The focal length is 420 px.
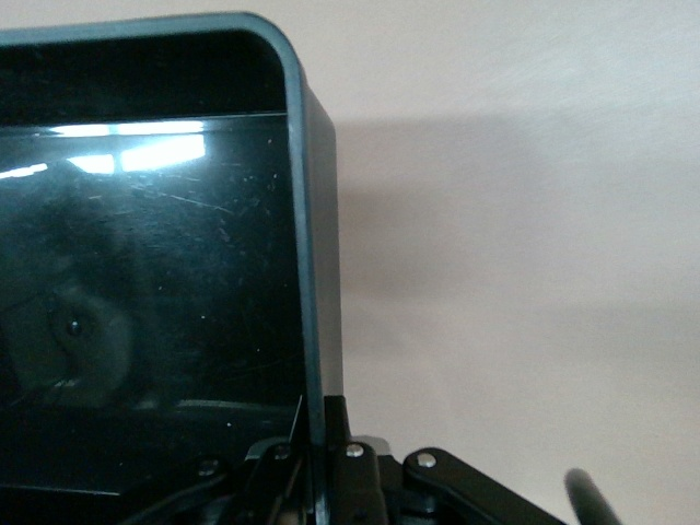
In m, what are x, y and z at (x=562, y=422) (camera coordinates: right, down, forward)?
(0.138, 0.104, 0.275)

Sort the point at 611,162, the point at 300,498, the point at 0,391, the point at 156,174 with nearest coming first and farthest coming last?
the point at 300,498 < the point at 156,174 < the point at 611,162 < the point at 0,391

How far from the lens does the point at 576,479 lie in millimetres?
279

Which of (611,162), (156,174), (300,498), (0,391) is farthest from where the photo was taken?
(0,391)

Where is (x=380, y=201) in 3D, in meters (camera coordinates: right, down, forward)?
(0.017, -0.038, 0.260)

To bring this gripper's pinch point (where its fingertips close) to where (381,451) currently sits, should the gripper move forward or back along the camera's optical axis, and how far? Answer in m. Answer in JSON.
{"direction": "forward", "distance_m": 0.040}

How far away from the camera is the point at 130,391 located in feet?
0.79

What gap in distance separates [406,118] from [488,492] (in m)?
0.20

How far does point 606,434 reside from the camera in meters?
0.27

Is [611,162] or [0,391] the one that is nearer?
[611,162]

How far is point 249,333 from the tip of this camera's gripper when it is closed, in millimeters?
78

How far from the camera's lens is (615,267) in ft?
0.80

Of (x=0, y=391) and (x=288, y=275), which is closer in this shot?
(x=288, y=275)

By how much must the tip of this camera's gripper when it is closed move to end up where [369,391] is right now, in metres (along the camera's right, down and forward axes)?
(0.022, 0.029, 0.131)

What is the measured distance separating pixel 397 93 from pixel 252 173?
10.0 cm

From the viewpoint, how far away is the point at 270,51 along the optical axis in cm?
9.7

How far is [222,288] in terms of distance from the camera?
219mm

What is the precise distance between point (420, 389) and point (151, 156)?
217 mm

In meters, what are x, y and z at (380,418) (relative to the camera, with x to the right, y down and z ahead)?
(0.019, 0.109, 0.299)

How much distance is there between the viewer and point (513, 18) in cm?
22.2

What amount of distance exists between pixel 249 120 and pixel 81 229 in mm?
109

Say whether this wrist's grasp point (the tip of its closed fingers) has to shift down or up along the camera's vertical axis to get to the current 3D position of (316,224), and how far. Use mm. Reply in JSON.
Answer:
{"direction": "up", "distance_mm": 70}

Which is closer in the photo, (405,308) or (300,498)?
(300,498)

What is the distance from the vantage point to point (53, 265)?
0.23 metres

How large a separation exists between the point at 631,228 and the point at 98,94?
0.876 feet

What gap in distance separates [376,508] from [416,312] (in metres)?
0.19

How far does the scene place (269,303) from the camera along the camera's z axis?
21.8 centimetres
